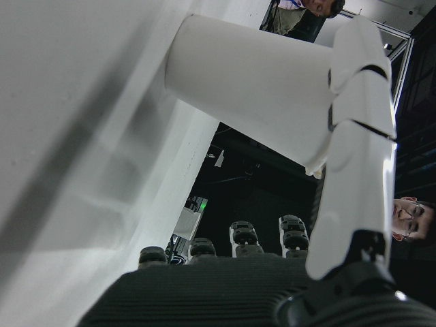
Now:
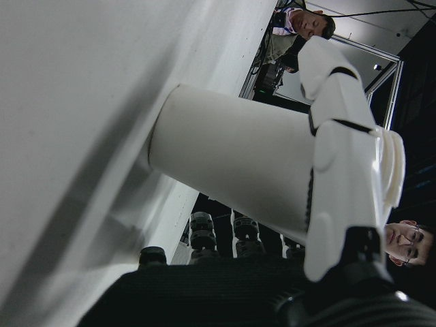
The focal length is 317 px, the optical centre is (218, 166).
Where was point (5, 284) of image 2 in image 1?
[61, 133]
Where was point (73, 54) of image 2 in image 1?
out of view
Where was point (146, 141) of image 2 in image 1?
[164, 60]
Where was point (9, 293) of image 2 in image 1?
[62, 144]
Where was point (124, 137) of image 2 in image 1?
[147, 45]
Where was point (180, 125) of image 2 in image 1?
[194, 46]
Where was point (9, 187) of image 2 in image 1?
[69, 40]
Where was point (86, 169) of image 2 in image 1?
[119, 59]
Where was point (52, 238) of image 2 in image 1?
[92, 112]
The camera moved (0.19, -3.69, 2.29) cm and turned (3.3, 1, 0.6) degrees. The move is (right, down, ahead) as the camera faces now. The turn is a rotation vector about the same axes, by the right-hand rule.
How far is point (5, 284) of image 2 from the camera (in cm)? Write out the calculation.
Match in image 1: (61, 133)
Lens distortion: small
Corrected for the turn = (61, 133) rotated by (-3.3, -1, -0.6) degrees = (54, 153)
Disparity in y = 153 - 284 = -131 px
Pixels from centre = 153 - 166 = -13 px
Depth = (focal length * move down - pixels from centre * move ahead) / disparity = (317 * (-3.69) - (-13) * 2.29) / (-131) = (-1169.73 - (-29.77)) / (-131) = -1139.96 / (-131) = 8.7 cm
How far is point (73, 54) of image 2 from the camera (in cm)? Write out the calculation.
Match in image 1: out of view, so can't triangulate
Depth ~ 7.9 cm
